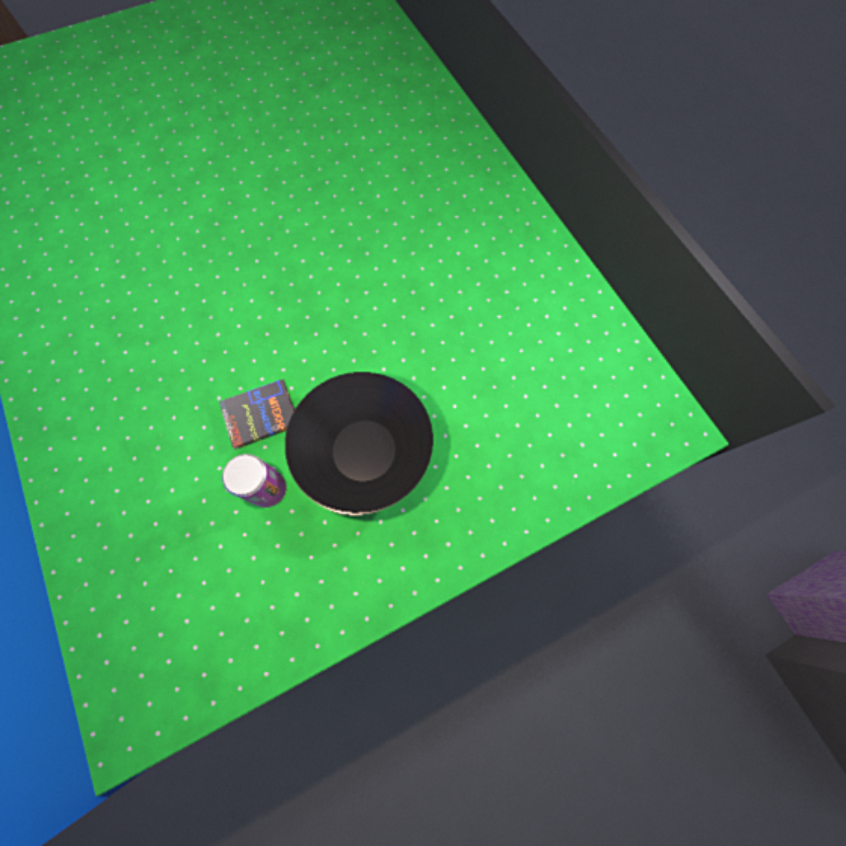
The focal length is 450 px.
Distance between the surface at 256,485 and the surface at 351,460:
0.184 m
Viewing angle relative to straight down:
19°
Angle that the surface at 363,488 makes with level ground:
45°
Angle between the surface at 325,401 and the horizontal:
48°
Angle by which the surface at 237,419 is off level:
0°
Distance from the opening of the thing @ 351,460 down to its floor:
0.071 m
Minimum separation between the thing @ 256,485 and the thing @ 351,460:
0.024 m
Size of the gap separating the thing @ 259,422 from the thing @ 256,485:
0.058 m
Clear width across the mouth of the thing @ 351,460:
0.244 m
